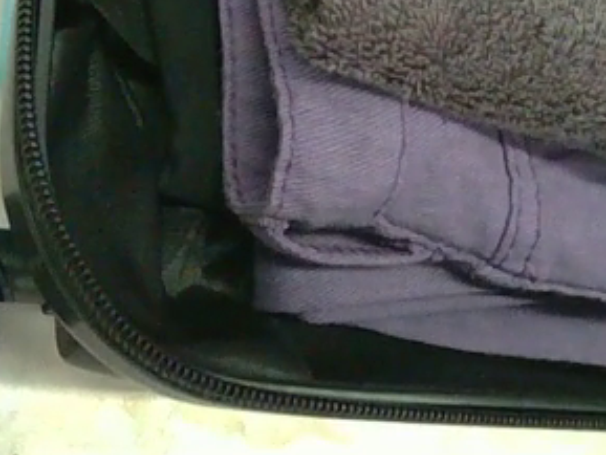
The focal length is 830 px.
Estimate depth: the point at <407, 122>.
approximately 200 mm
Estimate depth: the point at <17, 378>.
approximately 228 mm
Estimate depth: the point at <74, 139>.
approximately 172 mm
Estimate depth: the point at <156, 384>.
approximately 149 mm
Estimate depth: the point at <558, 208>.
approximately 229 mm
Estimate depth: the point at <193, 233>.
approximately 215 mm
